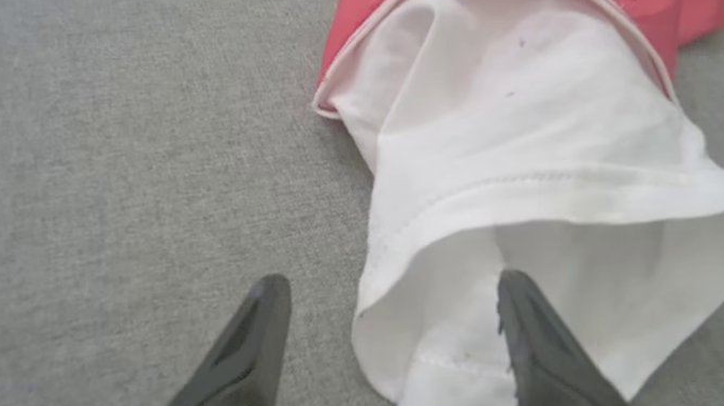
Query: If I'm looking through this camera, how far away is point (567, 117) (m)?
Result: 0.126m
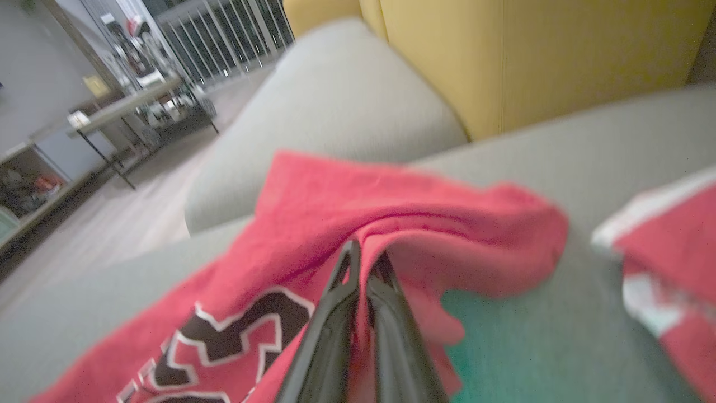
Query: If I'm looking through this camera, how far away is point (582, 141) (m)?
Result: 0.248m
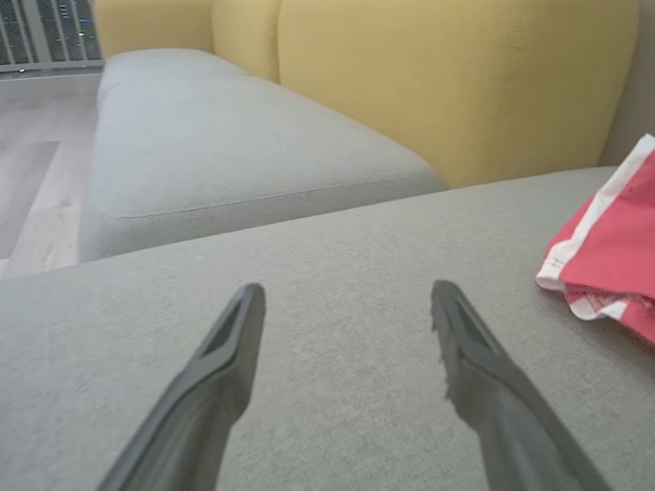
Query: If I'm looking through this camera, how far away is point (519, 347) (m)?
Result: 0.254m
